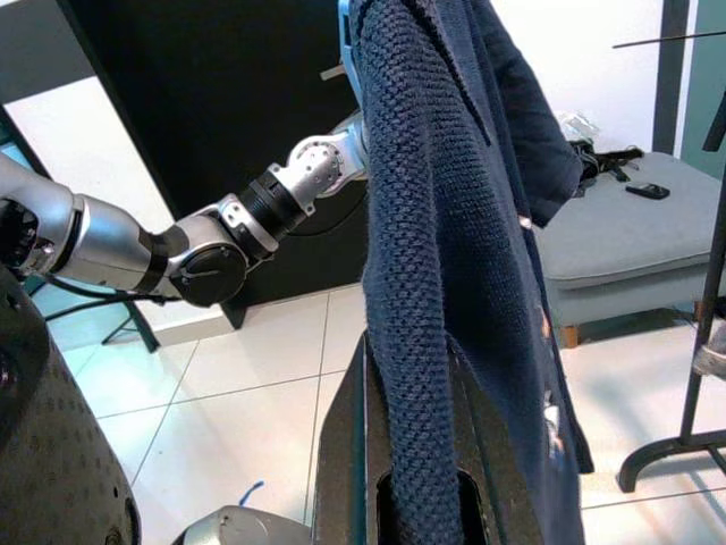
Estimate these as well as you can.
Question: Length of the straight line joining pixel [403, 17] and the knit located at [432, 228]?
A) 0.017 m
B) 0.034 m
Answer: B)

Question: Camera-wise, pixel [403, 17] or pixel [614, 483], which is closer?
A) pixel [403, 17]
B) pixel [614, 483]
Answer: A)

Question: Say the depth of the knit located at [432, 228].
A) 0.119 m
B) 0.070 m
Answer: B)

